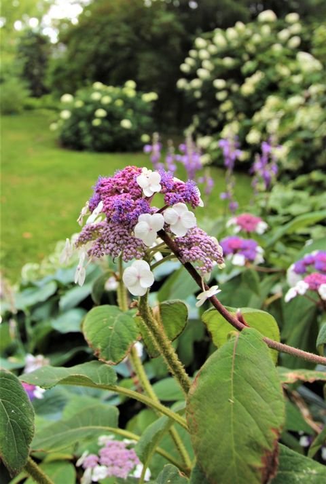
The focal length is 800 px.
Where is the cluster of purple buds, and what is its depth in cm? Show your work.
Pixel: (142, 225)
Endpoints: (67, 239), (216, 241)
Size in the image = √((216 - 67)² + (241 - 239)²) = 149 px
Physical size ≈ 13.1 cm
Distance = focal length · physical size / size in the image = 800 · 13.1 / 149 = 70.3 cm
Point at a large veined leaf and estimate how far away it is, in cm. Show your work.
Pixel: (237, 412)
Endpoints: (233, 482), (242, 330)
Size in the image = √((242 - 233)² + (482 - 330)²) = 152 px
Physical size ≈ 11.9 cm
Distance = focal length · physical size / size in the image = 800 · 11.9 / 152 = 62.6 cm
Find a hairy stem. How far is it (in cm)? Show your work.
Pixel: (164, 345)
Endpoints: (140, 298), (188, 391)
Size in the image = √((188 - 140)² + (391 - 298)²) = 105 px
Physical size ≈ 9.9 cm
Distance = focal length · physical size / size in the image = 800 · 9.9 / 105 = 75.4 cm
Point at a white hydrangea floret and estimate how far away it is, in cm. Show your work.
Pixel: (138, 277)
Endpoints: (135, 295), (141, 260)
Size in the image = √((141 - 135)² + (295 - 260)²) = 36 px
Physical size ≈ 3.1 cm
Distance = focal length · physical size / size in the image = 800 · 3.1 / 36 = 68.9 cm
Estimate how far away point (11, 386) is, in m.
0.718
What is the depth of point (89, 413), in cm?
105.9
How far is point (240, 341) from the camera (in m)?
0.662
